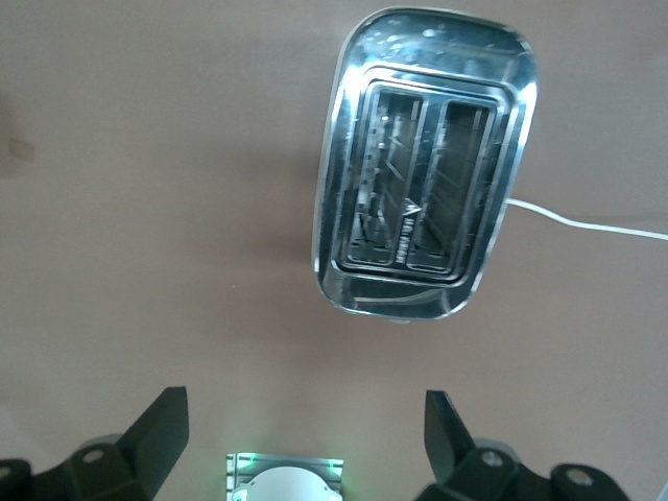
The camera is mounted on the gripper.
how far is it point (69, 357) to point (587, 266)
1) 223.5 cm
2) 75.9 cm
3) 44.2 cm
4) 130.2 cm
2)

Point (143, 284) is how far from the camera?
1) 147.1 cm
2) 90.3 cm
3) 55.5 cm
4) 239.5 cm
3)

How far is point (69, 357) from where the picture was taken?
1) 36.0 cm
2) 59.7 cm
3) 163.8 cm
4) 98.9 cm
2)

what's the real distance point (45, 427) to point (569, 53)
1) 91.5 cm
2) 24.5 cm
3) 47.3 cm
1)

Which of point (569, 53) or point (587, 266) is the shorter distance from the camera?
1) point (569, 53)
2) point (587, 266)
1)

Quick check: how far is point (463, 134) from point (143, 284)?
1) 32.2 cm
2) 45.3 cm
2)

